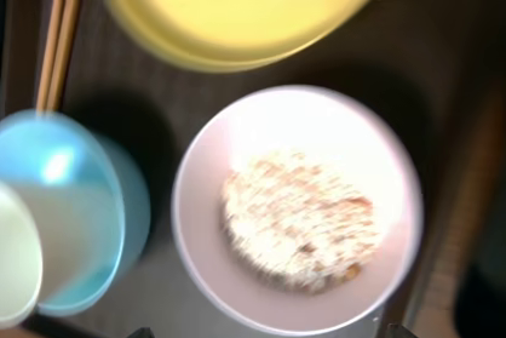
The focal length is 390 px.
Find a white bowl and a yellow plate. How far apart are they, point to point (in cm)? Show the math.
White bowl: at (305, 116), depth ≈ 21.1 cm
Yellow plate: at (213, 35), depth ≈ 23.3 cm
Offset in the image plane ≈ 7.5 cm
Depth offset = 23.3 − 21.1 = 2.2 cm
Distance = √(offset in the image plane² + depth offset²) = √(7.5² + 2.2²) = 7.8 cm
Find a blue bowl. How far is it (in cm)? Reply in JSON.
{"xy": [41, 150], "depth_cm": 24.9}
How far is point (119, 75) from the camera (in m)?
0.262
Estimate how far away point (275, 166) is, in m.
0.226
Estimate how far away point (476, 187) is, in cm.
20.4
